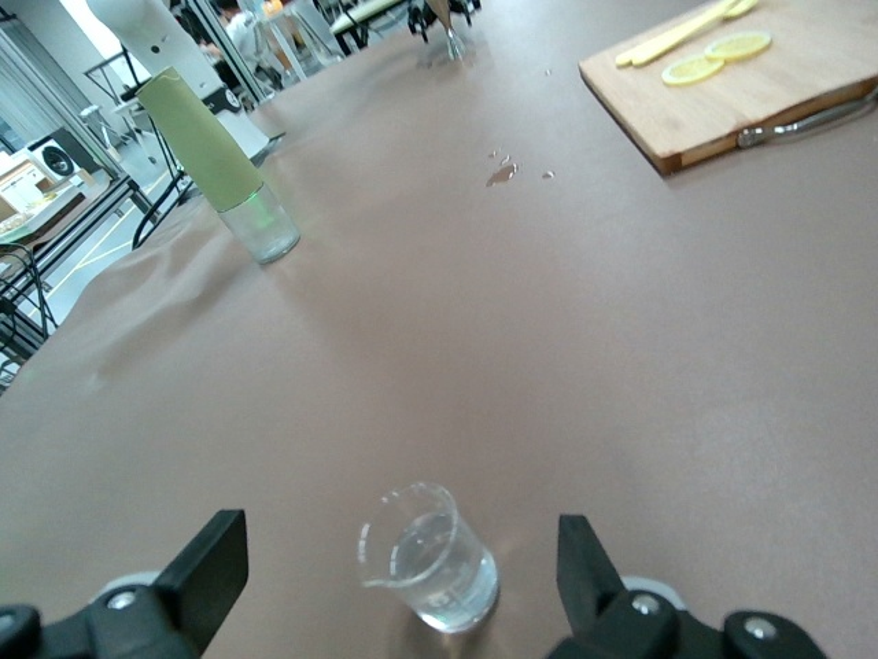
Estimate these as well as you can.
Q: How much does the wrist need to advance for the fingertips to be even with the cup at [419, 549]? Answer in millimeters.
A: roughly 92 millimeters
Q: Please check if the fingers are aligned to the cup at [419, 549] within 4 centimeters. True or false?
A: false
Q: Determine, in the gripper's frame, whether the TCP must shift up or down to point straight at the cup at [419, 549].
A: down
